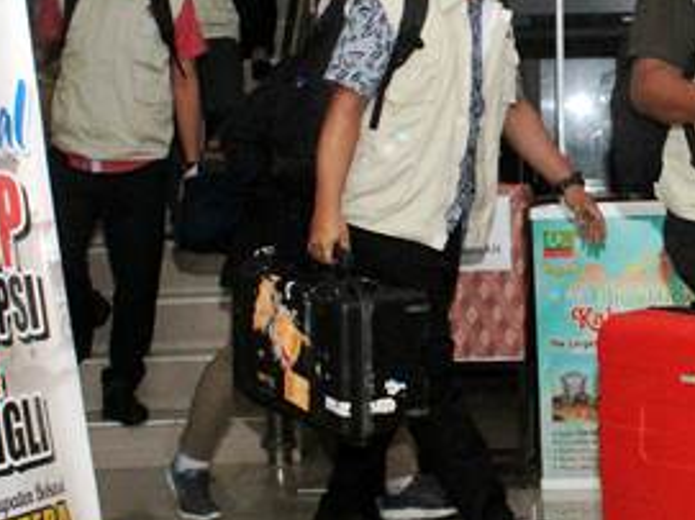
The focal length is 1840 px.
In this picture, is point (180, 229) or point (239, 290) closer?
point (239, 290)

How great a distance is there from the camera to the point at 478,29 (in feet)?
13.8

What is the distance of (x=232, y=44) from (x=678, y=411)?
389 cm

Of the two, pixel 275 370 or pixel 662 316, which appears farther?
pixel 275 370

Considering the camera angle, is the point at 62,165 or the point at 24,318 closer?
the point at 24,318

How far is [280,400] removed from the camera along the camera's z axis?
4.03 meters

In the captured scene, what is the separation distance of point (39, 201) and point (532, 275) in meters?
1.91

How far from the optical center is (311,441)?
591 centimetres

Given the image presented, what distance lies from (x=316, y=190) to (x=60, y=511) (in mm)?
896

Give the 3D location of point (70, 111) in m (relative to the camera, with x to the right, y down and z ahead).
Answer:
(-0.85, -0.46, 5.70)

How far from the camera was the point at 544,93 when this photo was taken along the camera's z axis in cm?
700

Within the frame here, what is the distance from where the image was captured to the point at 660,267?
200 inches

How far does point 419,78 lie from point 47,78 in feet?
8.80

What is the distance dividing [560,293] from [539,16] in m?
2.09

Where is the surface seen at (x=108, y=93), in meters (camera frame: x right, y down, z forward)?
(-0.73, -0.51, 5.66)

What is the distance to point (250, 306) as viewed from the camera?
13.6ft

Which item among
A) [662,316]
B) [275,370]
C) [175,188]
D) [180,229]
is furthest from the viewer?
[175,188]

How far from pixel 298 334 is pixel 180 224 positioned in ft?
3.98

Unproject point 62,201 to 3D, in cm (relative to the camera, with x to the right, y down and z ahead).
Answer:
(-87, -18, 572)

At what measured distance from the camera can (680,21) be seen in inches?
137

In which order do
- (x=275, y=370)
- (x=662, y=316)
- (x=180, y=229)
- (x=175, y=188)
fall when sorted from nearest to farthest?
(x=662, y=316) → (x=275, y=370) → (x=180, y=229) → (x=175, y=188)

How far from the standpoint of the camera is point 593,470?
204 inches

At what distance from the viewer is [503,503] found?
13.7ft
